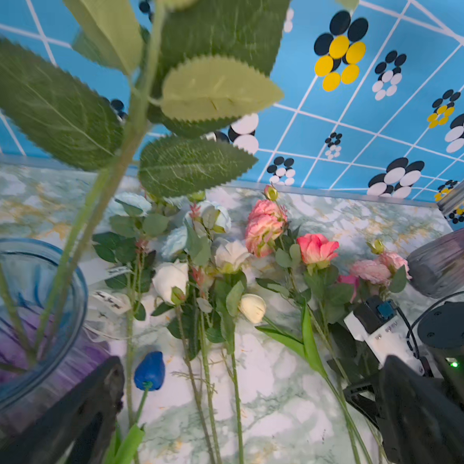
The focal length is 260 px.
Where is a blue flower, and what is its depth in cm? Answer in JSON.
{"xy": [149, 372], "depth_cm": 32.2}
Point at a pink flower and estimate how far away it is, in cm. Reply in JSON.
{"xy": [316, 248], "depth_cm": 47.5}
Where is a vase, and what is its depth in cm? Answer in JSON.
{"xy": [447, 261], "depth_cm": 51.5}
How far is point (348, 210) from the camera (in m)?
0.665
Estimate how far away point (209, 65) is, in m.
0.088
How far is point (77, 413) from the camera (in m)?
0.073
